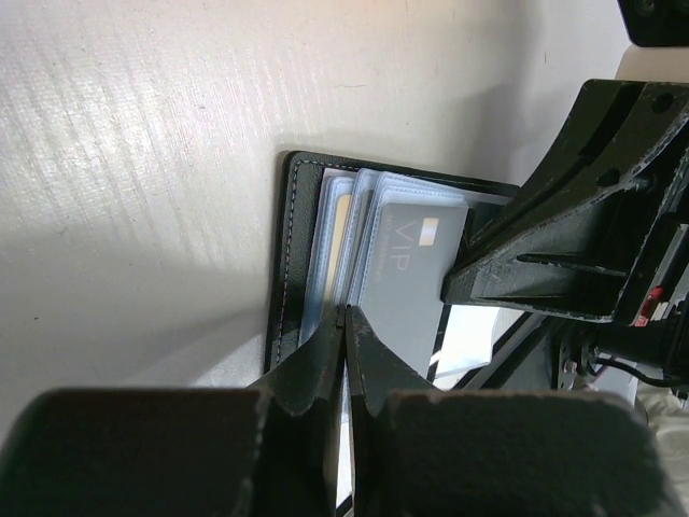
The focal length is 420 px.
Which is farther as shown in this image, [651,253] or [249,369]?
[651,253]

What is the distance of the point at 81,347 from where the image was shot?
10.0cm

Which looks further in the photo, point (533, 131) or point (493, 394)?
point (533, 131)

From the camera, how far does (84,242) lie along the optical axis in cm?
9.6

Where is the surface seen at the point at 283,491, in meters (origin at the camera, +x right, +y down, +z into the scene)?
(-0.007, 0.024, 0.044)

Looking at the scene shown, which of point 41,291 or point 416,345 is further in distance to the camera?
point 416,345

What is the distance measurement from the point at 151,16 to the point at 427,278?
0.421 ft

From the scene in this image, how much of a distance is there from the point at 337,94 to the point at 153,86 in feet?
0.20

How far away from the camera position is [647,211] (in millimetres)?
173

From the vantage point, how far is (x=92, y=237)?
0.318ft

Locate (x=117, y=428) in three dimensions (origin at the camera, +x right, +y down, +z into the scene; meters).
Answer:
(-0.017, 0.012, 0.031)

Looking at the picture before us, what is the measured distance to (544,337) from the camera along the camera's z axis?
327 mm

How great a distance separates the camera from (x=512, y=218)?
18.3 cm

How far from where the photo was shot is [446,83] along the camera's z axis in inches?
7.02

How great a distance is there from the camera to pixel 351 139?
14.7 centimetres

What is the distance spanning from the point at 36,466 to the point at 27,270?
77 millimetres

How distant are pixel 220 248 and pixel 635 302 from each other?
0.17 metres

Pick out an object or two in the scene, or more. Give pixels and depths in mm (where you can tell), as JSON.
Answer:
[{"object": "grey card", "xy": [416, 264], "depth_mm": 167}, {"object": "clear pockets", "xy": [364, 199]}]
